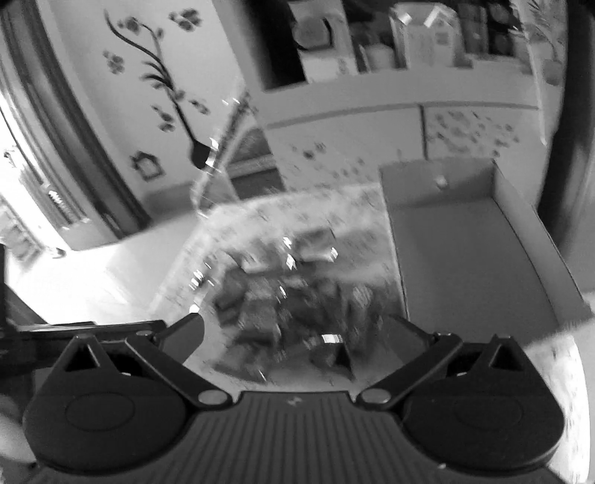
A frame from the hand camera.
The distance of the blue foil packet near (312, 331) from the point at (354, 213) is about 25.2 cm.
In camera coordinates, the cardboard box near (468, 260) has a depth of 29.1 cm.
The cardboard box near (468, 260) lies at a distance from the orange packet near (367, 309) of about 14.7 cm.
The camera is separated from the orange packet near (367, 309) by 27.1 cm.
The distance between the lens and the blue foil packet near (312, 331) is 21.9 cm.
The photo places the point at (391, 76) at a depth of 32.4 cm.
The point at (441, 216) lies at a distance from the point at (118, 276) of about 122.1 cm.
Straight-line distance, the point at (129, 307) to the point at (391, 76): 103.9 cm.
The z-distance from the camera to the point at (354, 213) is 42.4 cm.
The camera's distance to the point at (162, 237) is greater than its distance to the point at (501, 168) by 76.2 cm.
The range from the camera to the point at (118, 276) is 105.4 cm.
